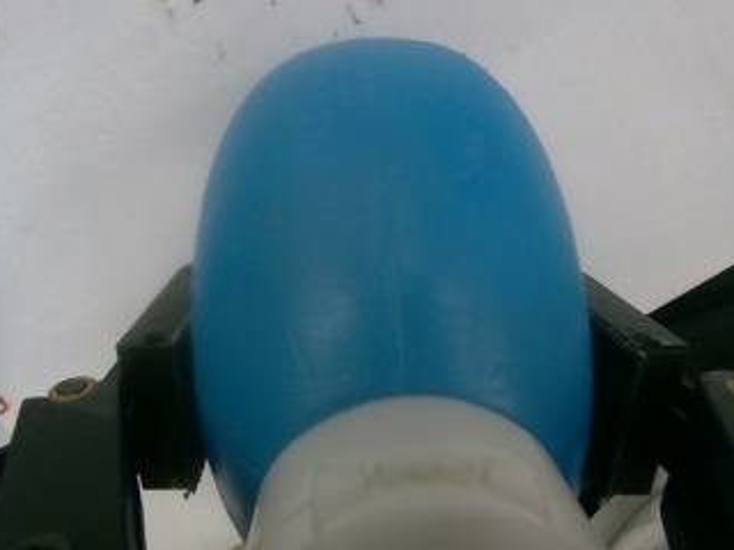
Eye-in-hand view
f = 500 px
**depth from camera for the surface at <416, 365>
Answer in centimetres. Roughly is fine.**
7 centimetres

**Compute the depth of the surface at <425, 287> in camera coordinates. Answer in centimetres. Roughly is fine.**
7 centimetres

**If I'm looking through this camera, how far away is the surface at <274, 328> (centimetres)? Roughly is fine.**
7 centimetres

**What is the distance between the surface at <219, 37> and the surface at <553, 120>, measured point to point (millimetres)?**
138 millimetres

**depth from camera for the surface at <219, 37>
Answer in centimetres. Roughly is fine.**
19 centimetres

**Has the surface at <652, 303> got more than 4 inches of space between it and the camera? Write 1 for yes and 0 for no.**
1

